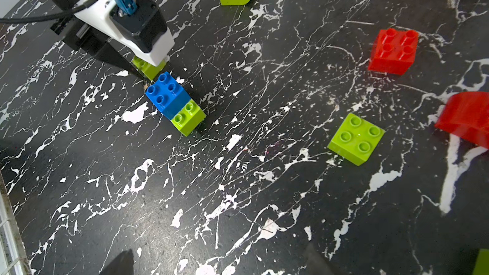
Is the blue brick at (167, 95)'s pixel column index in the image higher than the square lime brick at (355, 140)'s?
Answer:
No.
If a bug swapped left and right in a detector, which object would it wrongly call the right one, the blue brick at (167, 95) or the square lime brick at (355, 140)?
Answer:
The blue brick.
